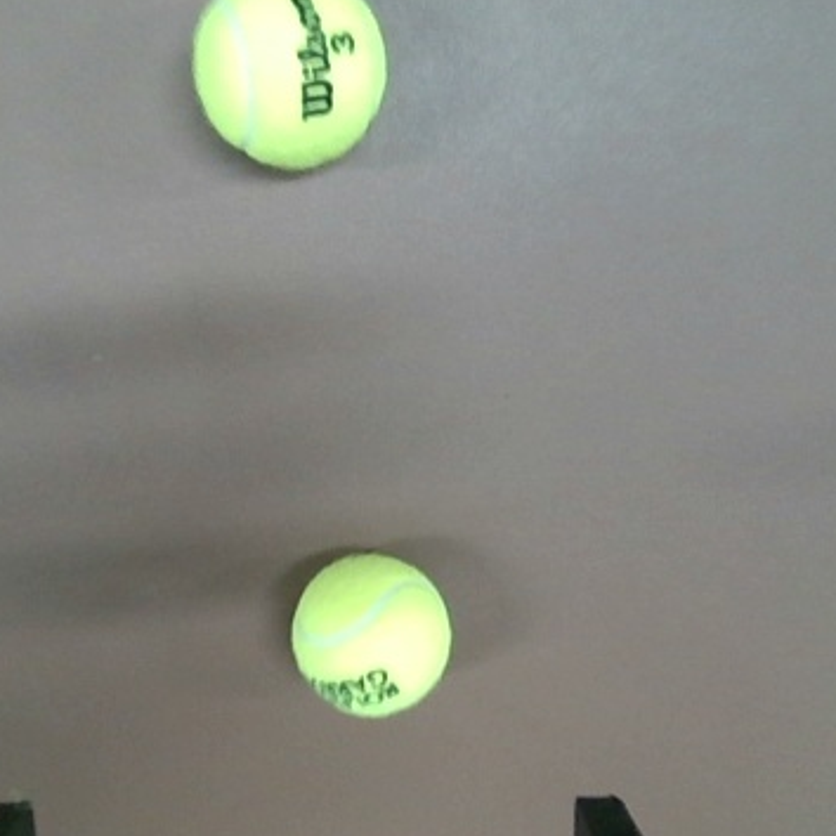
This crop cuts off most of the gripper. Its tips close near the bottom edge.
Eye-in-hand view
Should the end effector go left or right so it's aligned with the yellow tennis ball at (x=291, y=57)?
Left

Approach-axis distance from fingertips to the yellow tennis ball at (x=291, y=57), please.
15.6 centimetres

